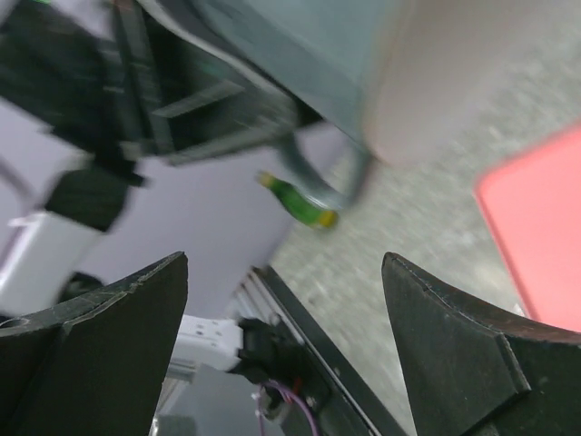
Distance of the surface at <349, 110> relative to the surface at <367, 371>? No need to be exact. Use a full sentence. Between the surface at <367, 371> and the surface at <349, 110>, the distance is 53 cm.
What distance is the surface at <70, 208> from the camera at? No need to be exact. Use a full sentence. The range from the camera to the surface at <70, 208> is 28 cm.
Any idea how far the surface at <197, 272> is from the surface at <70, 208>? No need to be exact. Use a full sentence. In the real scene, the surface at <197, 272> and the surface at <70, 208> are separated by 56 cm, point to point.
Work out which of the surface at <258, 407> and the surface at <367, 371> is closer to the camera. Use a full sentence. Of the surface at <258, 407> and the surface at <367, 371>, the shallower in depth is the surface at <367, 371>.
